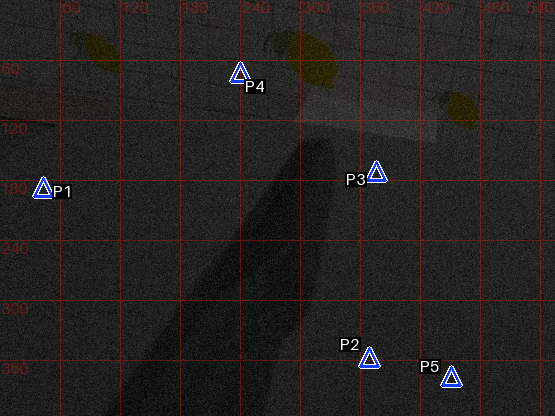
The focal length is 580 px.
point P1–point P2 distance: 24.2 cm
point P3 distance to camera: 40.4 cm
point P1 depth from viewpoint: 40.5 cm
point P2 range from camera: 27.0 cm
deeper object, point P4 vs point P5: point P4
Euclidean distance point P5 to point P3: 17.7 cm
